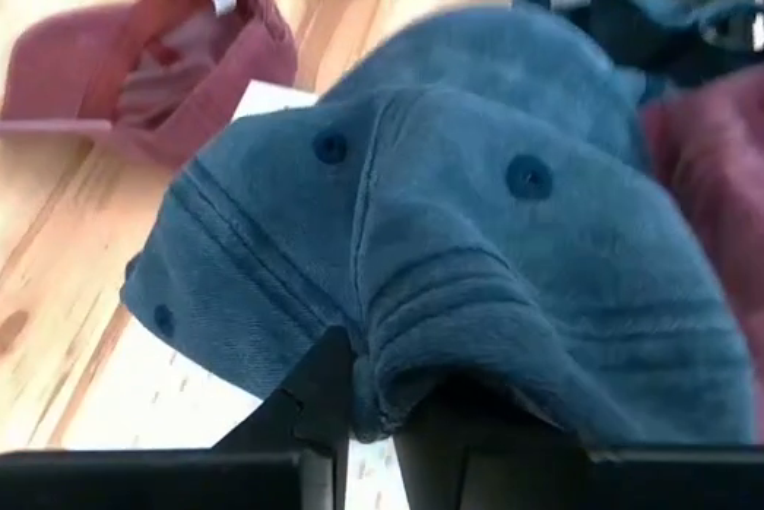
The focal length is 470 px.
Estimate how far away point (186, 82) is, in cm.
39.5
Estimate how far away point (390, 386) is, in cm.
8.0
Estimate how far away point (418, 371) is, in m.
0.078
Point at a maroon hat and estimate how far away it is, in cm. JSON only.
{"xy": [132, 73], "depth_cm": 42.0}
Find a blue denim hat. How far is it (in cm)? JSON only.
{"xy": [437, 212], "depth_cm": 8.9}
